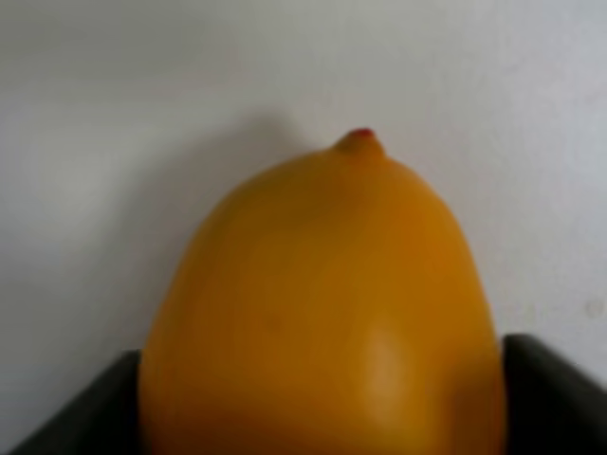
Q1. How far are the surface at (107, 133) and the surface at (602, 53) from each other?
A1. 0.115 m

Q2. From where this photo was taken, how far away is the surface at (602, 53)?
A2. 0.131 m

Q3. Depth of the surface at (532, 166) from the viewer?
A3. 0.134 m

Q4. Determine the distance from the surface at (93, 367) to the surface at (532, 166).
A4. 0.116 m

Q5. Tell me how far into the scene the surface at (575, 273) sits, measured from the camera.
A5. 0.138 m

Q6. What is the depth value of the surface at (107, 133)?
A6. 0.137 m

